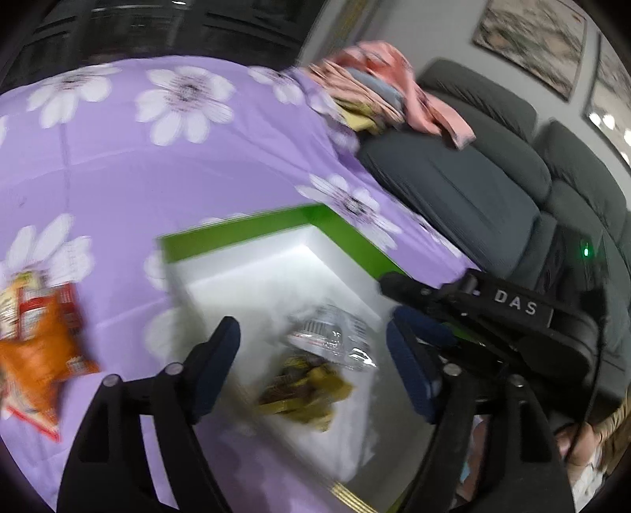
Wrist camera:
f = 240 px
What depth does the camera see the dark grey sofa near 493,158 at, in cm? I'd say 65.1 centimeters.
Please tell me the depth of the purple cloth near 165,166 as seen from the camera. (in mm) Roughly 349 millimeters from the viewpoint.
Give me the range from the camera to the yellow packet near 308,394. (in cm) The camera is 14.5 centimeters from the yellow packet near 308,394.
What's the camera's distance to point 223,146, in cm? Around 45.6 centimeters.
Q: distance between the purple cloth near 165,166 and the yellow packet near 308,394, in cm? I get 42.1 centimeters.
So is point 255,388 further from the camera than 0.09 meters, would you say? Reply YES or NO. YES
